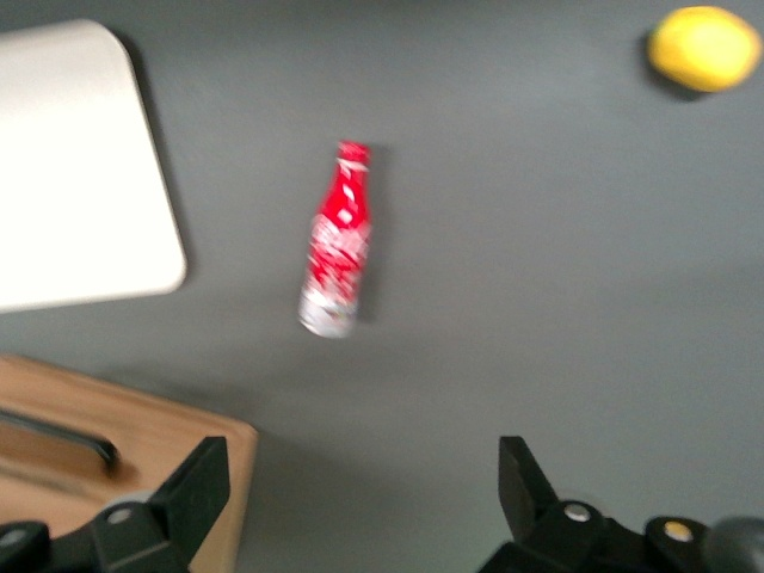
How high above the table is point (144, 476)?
It's 11.4 cm up.
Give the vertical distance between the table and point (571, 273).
Its height is 0.0 cm.
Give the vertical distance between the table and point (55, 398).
Its height is 4.6 cm.
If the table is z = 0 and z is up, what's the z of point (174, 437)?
It's 5.2 cm up.
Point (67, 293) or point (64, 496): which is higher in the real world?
Point (64, 496) is higher.
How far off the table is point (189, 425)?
Its height is 2.6 cm.
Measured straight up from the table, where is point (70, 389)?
It's 2.6 cm up.
